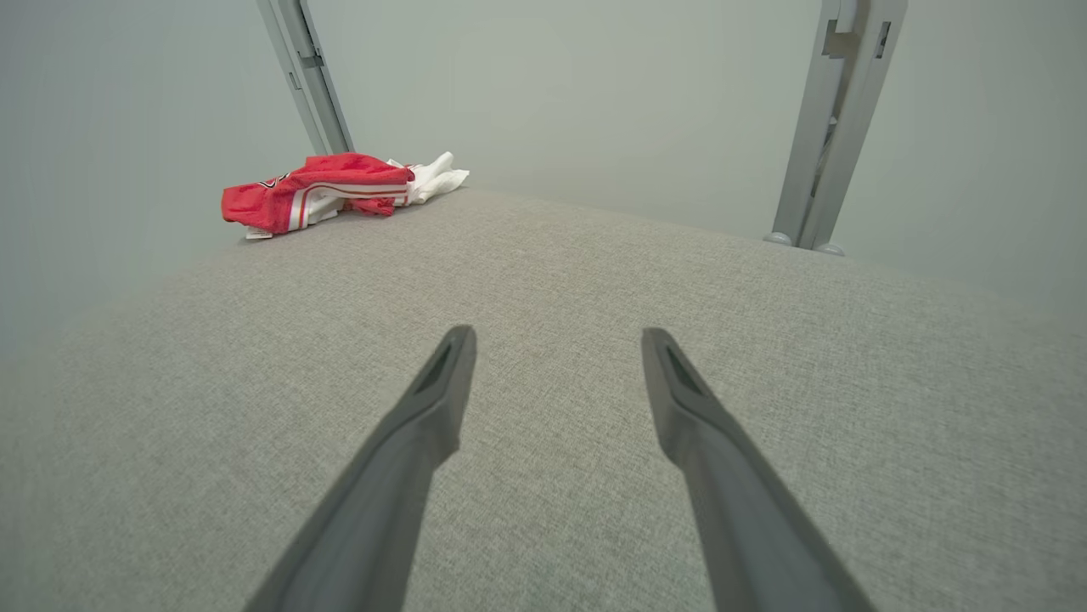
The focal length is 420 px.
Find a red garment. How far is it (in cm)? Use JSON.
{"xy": [273, 205], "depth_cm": 42.4}
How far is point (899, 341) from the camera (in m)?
0.23
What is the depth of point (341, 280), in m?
0.34
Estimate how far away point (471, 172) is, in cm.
87.6
